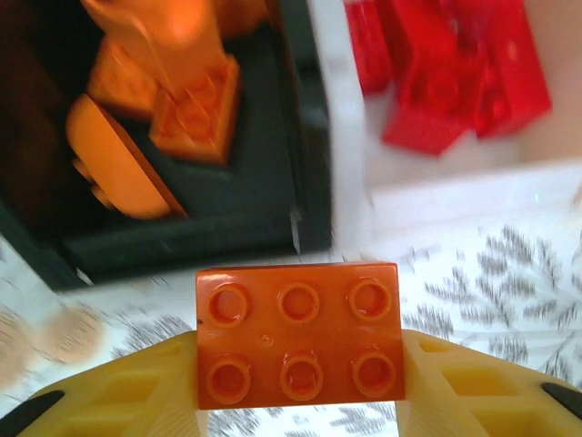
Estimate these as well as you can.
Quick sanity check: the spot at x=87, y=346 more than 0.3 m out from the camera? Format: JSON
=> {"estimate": false}
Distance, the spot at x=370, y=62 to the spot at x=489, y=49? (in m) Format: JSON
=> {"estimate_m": 0.056}
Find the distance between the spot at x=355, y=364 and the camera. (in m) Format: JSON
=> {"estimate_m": 0.078}
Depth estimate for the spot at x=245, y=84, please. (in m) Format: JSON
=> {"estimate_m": 0.195}
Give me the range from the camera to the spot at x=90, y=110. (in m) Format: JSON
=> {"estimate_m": 0.158}
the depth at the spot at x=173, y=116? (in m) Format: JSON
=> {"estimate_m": 0.167}
